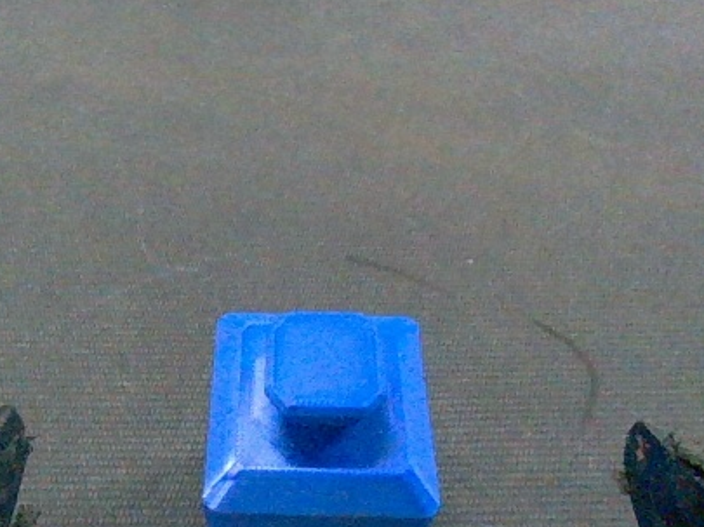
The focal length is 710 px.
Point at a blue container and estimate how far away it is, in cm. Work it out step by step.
Pixel: (322, 486)
Opposite edges: (207, 455), (433, 455)
Apparent size = 433 - 207 = 226 px
Physical size ≈ 4.3 cm
Depth = focal length * physical size / apparent size = 710 * 4.3 / 226 = 13.5 cm
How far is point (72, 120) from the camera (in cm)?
31.5
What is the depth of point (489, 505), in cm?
20.4
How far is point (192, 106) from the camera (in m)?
0.323
